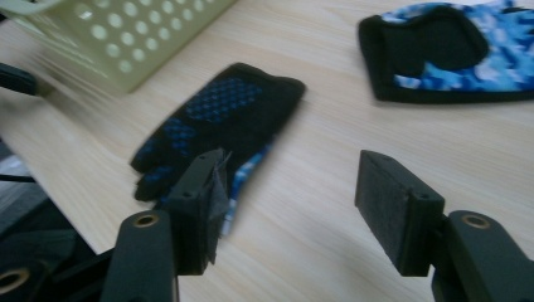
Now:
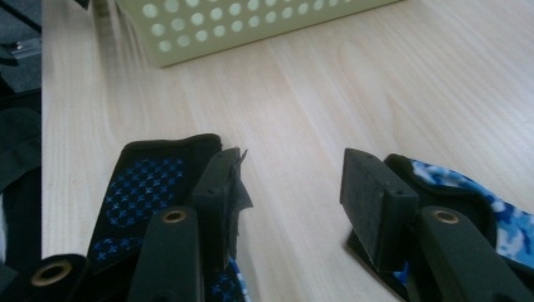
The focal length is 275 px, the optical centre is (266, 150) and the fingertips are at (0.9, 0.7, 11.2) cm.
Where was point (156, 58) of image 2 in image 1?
[121, 83]
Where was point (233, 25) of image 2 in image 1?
[173, 24]
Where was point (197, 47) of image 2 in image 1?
[152, 56]
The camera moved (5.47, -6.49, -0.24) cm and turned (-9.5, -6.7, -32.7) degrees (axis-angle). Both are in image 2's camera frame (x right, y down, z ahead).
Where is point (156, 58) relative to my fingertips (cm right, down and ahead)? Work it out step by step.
Same point in image 1: (121, 83)
Lens distortion: small
With the camera's turn undone = (121, 83) rotated by (9.5, 6.7, 32.7) degrees = (222, -24)
Parallax in y = -24 - 58 = -82 px
Pixels from centre = -24 - 150 = -174 px
Depth = (focal length * move down - pixels from centre * move ahead) / parallax = (275 * (-6.49) - (-174) * (-0.24)) / (-82) = (-1784.75 - 41.76) / (-82) = -1826.51 / (-82) = 22.3 cm
Right of the camera = (x - centre x) * depth / focal length = (156 - 266) * 22.3 / 275 = -8.9 cm
Down from the camera = (y - centre y) * depth / focal length = (58 - 150) * 22.3 / 275 = -7.5 cm
From the fingertips = (right, down, depth) - fingertips = (-8.9, -7.5, 22.3) - (0.9, 0.7, 11.2) = (-9.8, -8.2, 11.1) cm
Would closing now pinch that exact spot? no
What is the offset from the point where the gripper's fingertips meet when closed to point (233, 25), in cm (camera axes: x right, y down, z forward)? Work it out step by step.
Same point in image 1: (173, 24)
Lens distortion: small
With the camera's turn undone = (173, 24) rotated by (9.5, 6.7, 32.7) degrees = (300, -57)
Parallax in y = -57 - 25 = -82 px
Pixels from centre = -57 - 150 = -207 px
Depth = (focal length * move down - pixels from centre * move ahead) / parallax = (275 * (-6.49) - (-207) * (-0.24)) / (-82) = (-1784.75 - 49.68) / (-82) = -1834.43 / (-82) = 22.4 cm
Right of the camera = (x - centre x) * depth / focal length = (233 - 266) * 22.4 / 275 = -2.7 cm
Down from the camera = (y - centre y) * depth / focal length = (25 - 150) * 22.4 / 275 = -10.2 cm
From the fingertips = (right, down, depth) - fingertips = (-2.7, -10.2, 22.4) - (0.9, 0.7, 11.2) = (-3.6, -10.9, 11.2) cm
Would closing now pinch that exact spot? no
